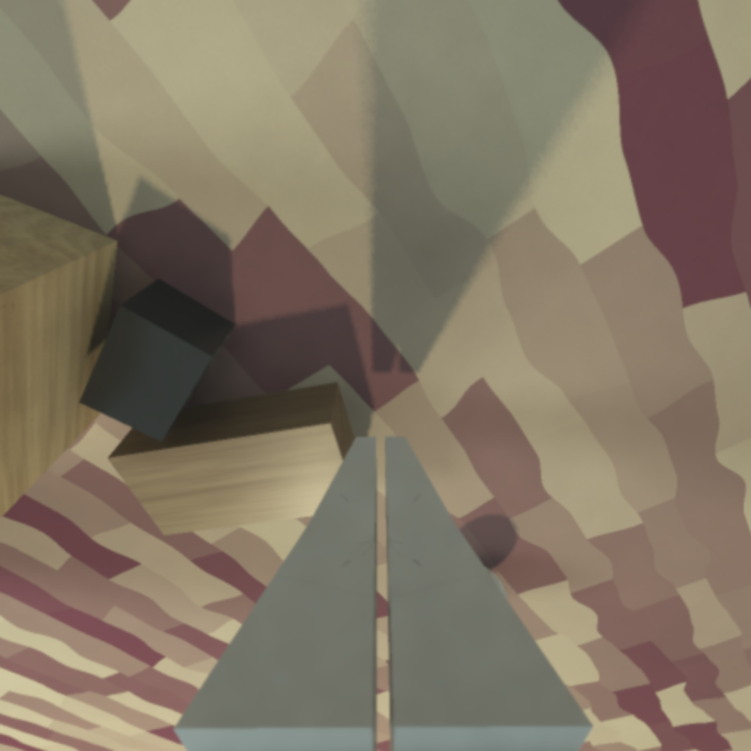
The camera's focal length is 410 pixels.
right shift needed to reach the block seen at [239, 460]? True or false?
False
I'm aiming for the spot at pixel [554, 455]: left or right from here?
I'd say right.
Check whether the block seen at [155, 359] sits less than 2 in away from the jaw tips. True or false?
False
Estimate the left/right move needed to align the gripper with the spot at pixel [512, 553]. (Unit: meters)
Roughly 0.06 m right for the spot at pixel [512, 553].
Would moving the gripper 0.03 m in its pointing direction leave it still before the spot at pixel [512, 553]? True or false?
False
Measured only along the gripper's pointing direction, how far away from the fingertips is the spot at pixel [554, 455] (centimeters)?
Looks like 2 cm.
